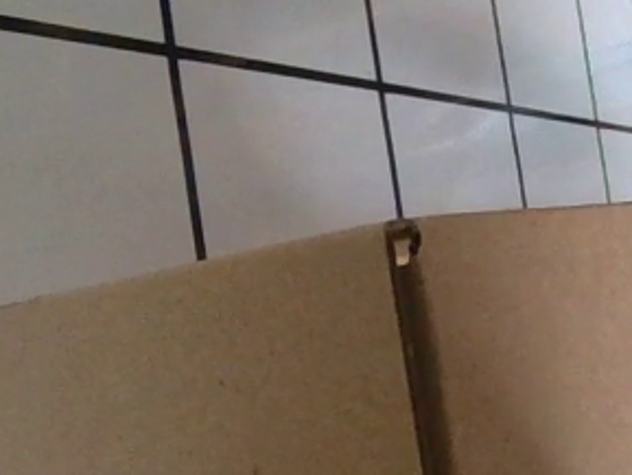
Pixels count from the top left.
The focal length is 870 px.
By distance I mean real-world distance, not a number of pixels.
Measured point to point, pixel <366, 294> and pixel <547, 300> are 2.6 centimetres apart.
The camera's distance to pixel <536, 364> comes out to 9.1 centimetres.
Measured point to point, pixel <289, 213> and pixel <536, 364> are 19.9 centimetres apart.
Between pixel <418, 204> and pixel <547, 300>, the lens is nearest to pixel <547, 300>.
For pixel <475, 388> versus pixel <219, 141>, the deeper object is pixel <219, 141>.
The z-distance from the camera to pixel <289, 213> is 28.6 centimetres.
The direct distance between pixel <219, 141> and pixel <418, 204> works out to 10.2 centimetres.
